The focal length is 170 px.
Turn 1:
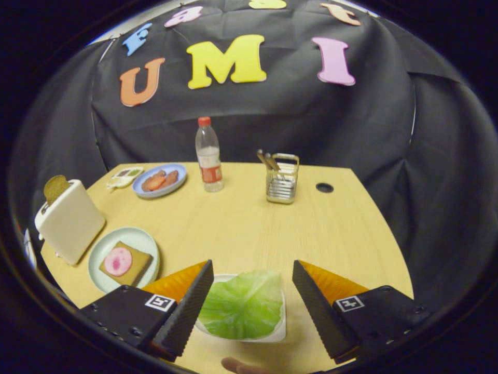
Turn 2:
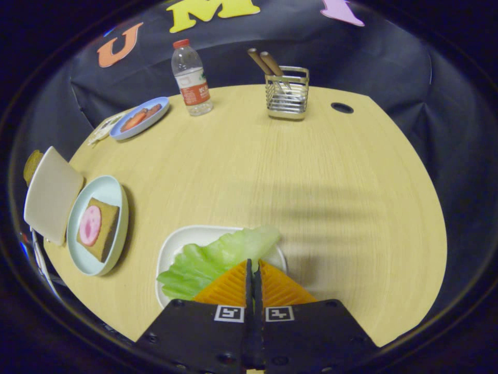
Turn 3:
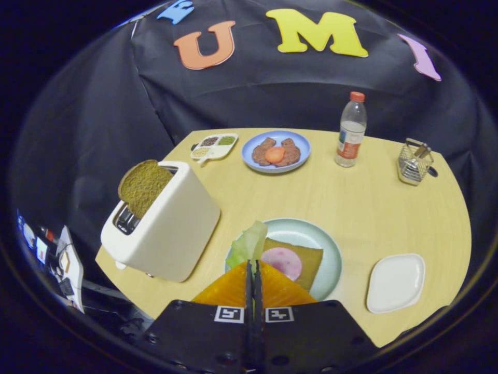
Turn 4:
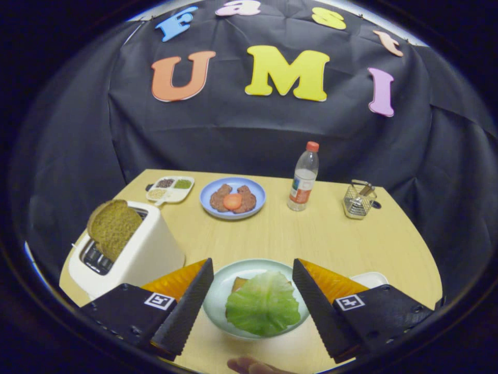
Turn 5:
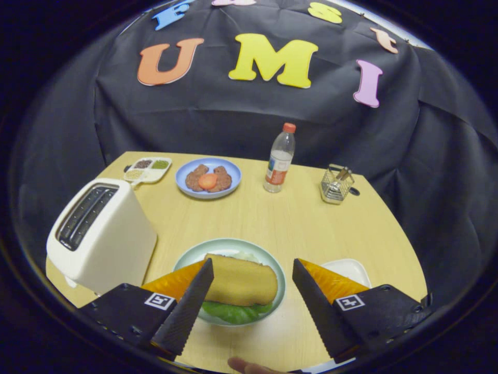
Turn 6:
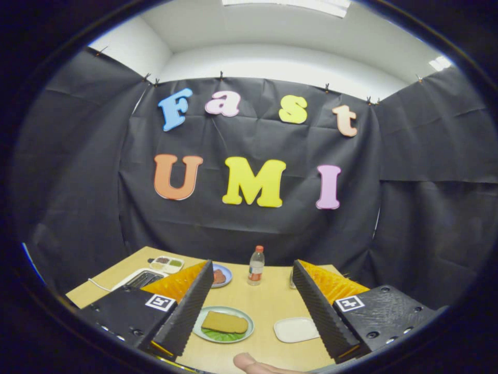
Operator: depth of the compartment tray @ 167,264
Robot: Around 675 millimeters
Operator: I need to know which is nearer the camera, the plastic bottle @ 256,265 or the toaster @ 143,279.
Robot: The toaster
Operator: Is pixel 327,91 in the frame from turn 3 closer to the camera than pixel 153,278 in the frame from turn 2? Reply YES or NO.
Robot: NO
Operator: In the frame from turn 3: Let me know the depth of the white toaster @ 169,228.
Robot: Around 233 millimeters
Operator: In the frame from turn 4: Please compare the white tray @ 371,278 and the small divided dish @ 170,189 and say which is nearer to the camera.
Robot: The white tray
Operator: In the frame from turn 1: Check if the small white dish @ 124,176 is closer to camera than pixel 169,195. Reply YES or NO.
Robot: NO
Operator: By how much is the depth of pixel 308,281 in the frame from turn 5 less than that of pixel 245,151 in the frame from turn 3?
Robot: 403 millimeters
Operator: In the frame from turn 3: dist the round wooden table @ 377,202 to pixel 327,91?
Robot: Around 519 millimeters
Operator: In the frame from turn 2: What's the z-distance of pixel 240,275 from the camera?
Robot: Around 110 millimeters
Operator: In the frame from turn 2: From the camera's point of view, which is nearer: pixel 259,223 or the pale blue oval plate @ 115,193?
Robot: Pixel 259,223
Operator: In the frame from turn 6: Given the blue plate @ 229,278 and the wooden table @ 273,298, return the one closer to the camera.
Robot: The wooden table
